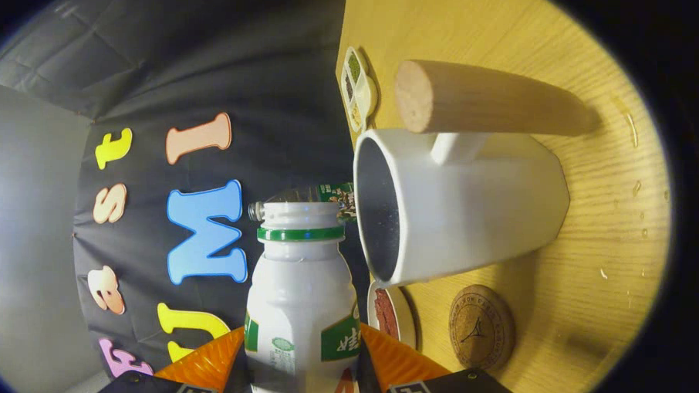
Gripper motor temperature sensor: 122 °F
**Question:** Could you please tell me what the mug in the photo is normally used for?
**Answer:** Drinking beverages

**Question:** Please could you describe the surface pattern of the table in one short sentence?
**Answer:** The table has a light wood-grain pattern.

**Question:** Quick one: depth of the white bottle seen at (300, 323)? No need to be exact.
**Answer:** 3 inches

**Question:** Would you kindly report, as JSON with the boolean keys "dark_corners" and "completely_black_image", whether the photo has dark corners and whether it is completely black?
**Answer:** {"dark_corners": true, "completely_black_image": false}

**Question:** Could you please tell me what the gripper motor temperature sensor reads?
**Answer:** 122 °F

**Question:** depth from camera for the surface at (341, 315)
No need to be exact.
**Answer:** 4 inches

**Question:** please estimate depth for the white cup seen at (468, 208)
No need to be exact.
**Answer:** 3 inches

